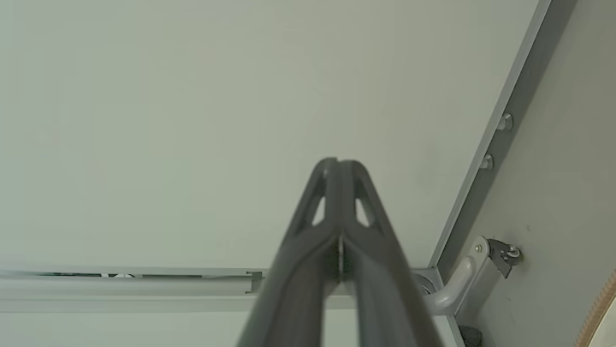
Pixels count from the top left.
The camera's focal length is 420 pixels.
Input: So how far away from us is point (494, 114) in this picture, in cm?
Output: approx. 73.6 centimeters
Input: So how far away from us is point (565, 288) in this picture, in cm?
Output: approx. 65.9 centimeters
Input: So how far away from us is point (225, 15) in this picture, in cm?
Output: approx. 60.3 centimeters
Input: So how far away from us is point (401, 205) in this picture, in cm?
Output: approx. 86.5 centimeters
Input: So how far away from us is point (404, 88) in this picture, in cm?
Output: approx. 69.5 centimeters
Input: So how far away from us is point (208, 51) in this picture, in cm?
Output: approx. 63.4 centimeters
